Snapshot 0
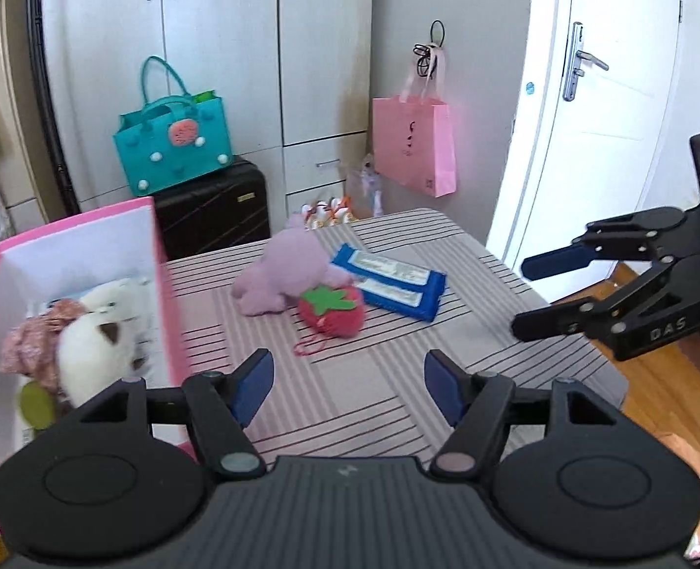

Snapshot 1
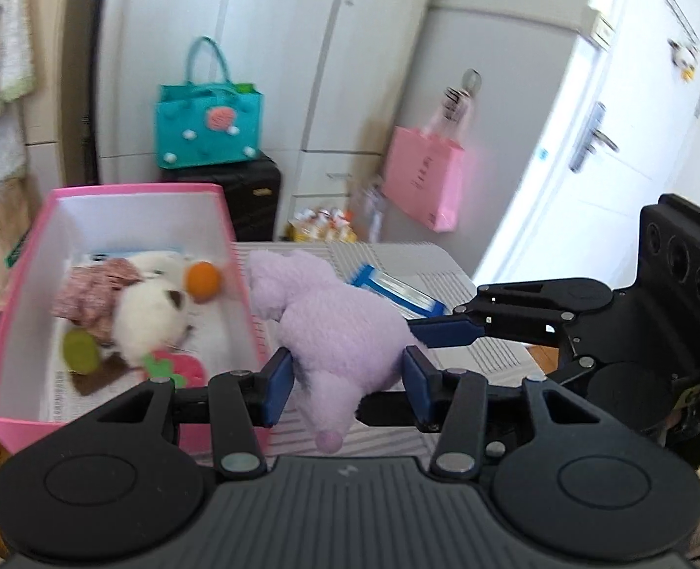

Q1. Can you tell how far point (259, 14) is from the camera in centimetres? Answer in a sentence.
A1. I'd say 83.0 centimeters.

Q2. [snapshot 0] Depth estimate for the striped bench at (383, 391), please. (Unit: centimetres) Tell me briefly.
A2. About 30.3 centimeters from the camera.

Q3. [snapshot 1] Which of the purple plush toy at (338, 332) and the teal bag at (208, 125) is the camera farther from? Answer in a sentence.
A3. The teal bag is further.

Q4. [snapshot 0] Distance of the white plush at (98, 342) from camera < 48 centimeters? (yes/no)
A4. yes

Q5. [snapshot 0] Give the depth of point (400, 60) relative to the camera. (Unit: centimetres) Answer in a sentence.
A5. The camera is 102.1 centimeters from point (400, 60).

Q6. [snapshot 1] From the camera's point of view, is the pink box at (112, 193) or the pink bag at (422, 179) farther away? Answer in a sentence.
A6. The pink bag is deeper.

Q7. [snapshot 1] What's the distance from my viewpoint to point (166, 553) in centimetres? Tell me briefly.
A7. Roughly 3.5 centimeters from the viewpoint.

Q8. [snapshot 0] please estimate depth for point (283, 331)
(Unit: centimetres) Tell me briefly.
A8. Maybe 35.1 centimeters.

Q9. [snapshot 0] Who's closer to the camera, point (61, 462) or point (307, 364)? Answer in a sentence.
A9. Point (61, 462) is the nearer one.

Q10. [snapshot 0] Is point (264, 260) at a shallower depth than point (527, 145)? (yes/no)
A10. yes

